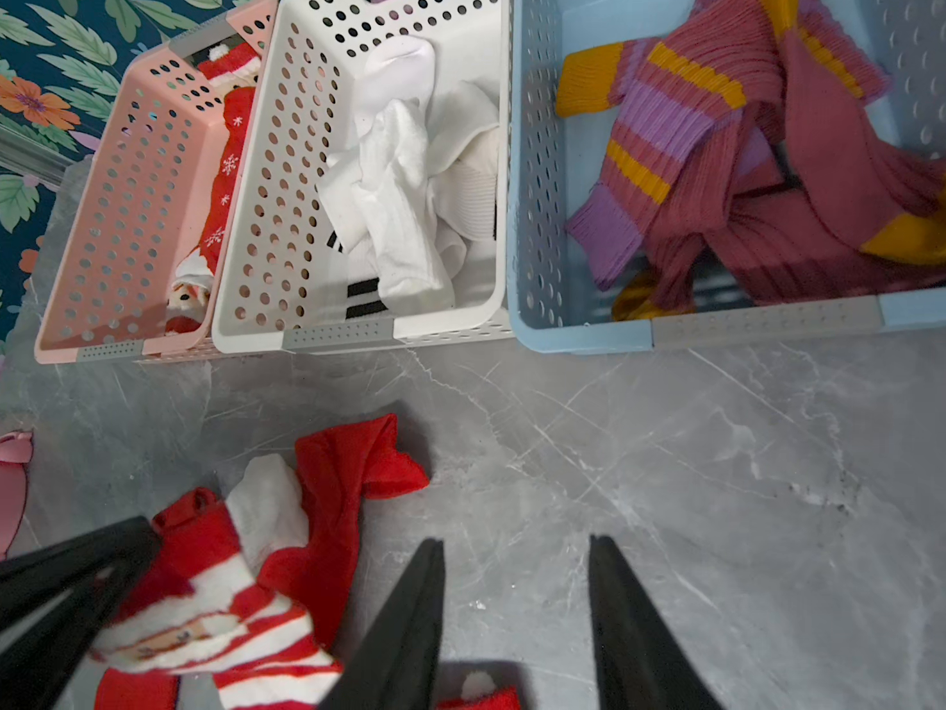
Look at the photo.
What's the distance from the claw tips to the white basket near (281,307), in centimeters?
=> The gap is 30.1 cm.
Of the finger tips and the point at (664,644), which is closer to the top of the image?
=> The finger tips are nearer the top of the image than the point at (664,644).
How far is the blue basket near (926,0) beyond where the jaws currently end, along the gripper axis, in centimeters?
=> About 19.6 cm along the axis.
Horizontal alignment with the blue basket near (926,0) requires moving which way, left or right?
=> Looks like right.
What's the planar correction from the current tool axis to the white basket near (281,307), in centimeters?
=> It's 17.6 cm to the left and 5.7 cm down.
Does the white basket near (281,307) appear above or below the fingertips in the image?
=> The white basket near (281,307) appears above the fingertips in the image.
